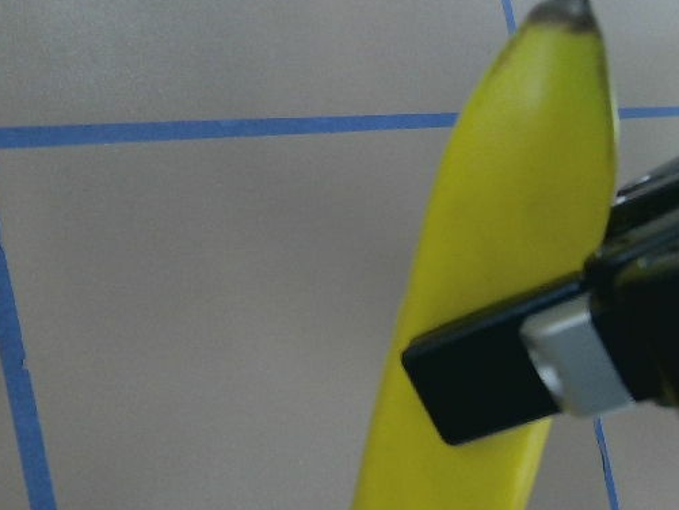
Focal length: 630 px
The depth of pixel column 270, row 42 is 38 cm.
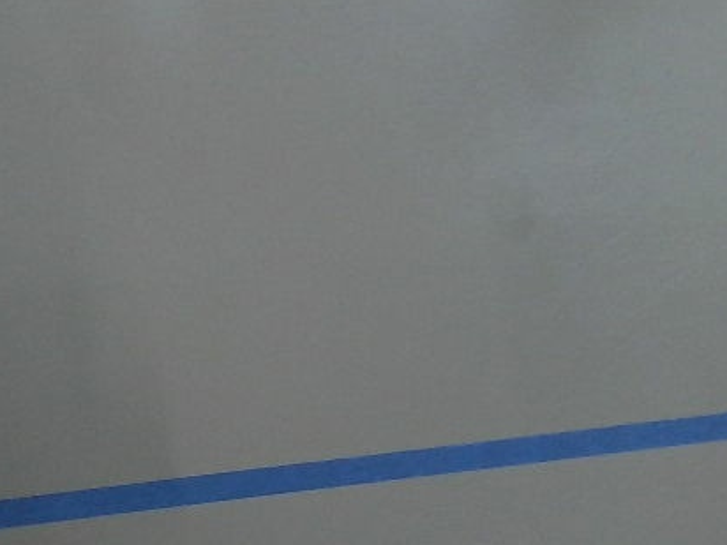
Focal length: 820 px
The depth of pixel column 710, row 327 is 34 cm.
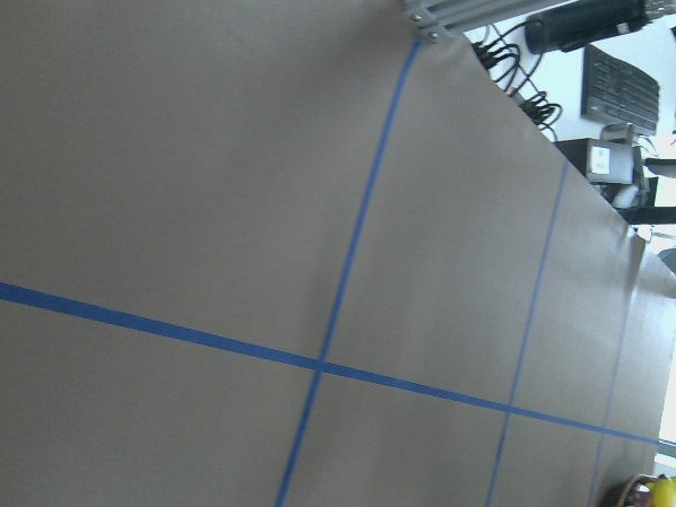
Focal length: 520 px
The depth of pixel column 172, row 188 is 40 cm.
